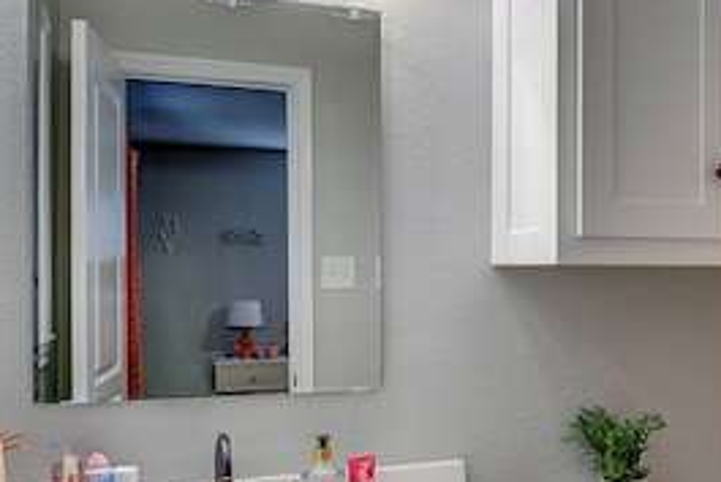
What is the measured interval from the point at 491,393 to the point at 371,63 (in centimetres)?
70

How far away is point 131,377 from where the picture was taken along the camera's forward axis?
1681 mm

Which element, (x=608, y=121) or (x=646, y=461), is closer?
(x=608, y=121)

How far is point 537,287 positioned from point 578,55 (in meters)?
0.54

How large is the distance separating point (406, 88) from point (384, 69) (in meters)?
0.06

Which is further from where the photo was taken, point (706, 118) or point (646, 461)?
point (646, 461)

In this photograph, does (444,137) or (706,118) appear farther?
(444,137)

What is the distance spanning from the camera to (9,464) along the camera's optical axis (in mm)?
1652

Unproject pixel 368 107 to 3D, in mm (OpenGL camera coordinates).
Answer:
(24, 260, -1759)

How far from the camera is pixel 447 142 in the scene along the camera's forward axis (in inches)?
70.4

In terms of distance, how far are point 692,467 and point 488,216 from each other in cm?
74

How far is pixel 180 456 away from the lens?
5.56 feet

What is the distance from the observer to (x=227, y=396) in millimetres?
1709

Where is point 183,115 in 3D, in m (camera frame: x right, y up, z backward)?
(-0.31, 0.23, -1.72)

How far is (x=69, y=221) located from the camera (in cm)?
166

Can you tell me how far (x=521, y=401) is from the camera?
1.81 metres

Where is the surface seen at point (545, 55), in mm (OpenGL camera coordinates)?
(326, 325, -1521)

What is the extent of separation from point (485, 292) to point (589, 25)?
592mm

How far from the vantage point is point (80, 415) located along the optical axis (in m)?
1.67

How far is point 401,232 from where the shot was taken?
177 cm

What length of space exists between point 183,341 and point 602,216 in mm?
792
